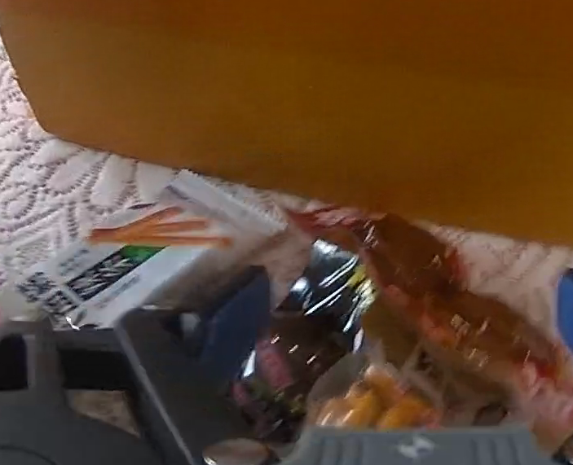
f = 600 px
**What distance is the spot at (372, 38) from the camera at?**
about 7.5 inches

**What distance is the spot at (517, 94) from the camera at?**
about 7.3 inches

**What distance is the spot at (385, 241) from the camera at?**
about 8.1 inches

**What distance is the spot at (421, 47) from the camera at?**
about 7.3 inches

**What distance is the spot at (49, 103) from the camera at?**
about 11.4 inches

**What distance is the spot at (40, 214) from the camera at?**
about 11.0 inches

